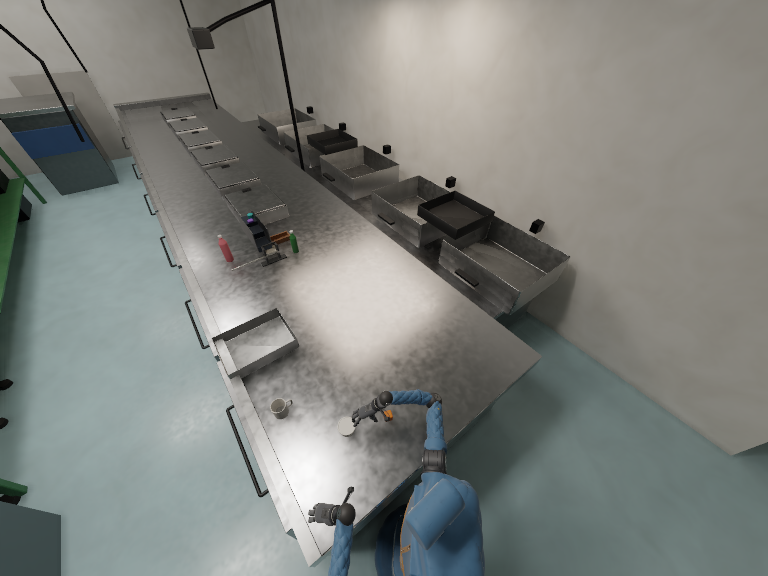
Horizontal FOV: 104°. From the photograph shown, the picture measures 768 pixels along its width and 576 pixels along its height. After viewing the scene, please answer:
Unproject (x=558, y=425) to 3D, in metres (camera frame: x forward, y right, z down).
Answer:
(2.728, 1.595, 1.257)

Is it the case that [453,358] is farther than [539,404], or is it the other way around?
[539,404]

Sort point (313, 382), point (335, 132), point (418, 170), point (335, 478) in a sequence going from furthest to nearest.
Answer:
point (335, 132), point (418, 170), point (313, 382), point (335, 478)

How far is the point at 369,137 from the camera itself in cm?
479.6

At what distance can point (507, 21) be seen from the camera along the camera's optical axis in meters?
2.56

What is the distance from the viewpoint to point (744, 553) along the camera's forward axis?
2120 mm

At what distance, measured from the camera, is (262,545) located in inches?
82.86

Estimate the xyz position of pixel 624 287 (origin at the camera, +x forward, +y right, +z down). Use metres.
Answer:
(2.694, 2.172, -0.005)

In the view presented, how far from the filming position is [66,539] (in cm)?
210.9

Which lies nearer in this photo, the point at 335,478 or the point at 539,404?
the point at 335,478

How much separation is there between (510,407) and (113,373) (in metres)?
3.95

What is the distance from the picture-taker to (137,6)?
18.643 feet

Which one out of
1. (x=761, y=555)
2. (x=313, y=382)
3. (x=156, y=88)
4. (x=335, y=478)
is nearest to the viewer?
(x=335, y=478)

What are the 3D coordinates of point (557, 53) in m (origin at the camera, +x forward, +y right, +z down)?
(2.374, 1.380, -1.865)

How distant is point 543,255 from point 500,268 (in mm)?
420

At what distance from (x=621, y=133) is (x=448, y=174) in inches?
72.45

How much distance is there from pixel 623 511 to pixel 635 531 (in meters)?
0.12

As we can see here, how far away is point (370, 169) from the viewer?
15.450 ft

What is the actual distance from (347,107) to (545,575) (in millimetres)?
5976

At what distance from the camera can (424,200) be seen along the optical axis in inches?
159.00

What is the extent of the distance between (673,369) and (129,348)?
535.5 cm

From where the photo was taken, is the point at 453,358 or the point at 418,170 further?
the point at 418,170

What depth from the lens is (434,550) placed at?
1.10 m
